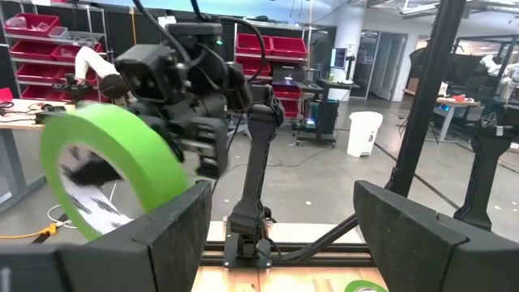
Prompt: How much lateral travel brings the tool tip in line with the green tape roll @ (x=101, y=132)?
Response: 4in to the left, approximately.

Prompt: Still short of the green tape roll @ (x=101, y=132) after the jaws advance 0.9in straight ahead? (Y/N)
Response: Y

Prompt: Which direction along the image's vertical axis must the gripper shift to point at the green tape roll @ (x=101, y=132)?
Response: Direction: up.

